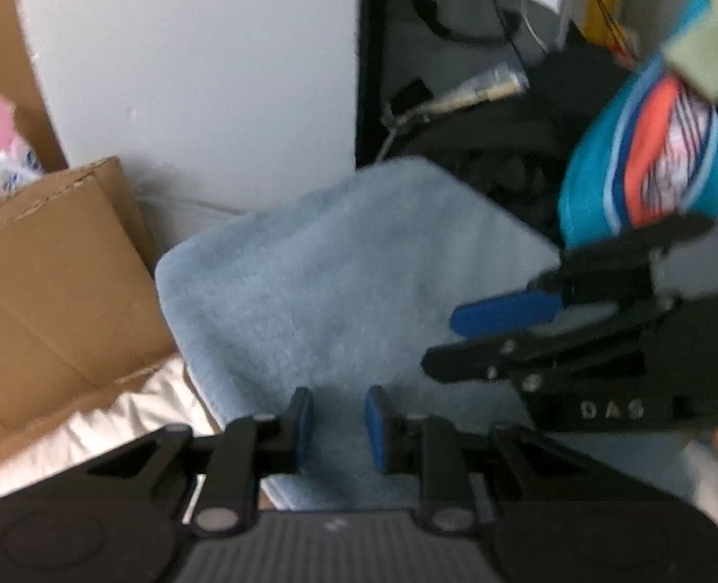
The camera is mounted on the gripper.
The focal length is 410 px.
What distance separates the point at (30, 465) from the point at (603, 59)? Give it in metres. Leave out the unit.
Answer:
0.834
How far is the point at (30, 465) from me, looking through this camera? Give it in metres. Leave out the unit.
Answer:
0.220
Tell me the distance from the camera to the point at (66, 394). Give it in metres. Leave out the unit.
Answer:
0.273
What distance is the point at (165, 380) from the camera at? Give it in metres. Leave out the unit.
Answer:
0.302
Estimate the camera's range to the point at (28, 432). Give it in metres. Leave out the unit.
Answer:
0.237
which one closer to camera, the point at (44, 148) or the point at (345, 574)?
Answer:
point at (345, 574)
Depth to the point at (603, 59), please. Give it in metres. Leave out the unit.
Answer:
0.441
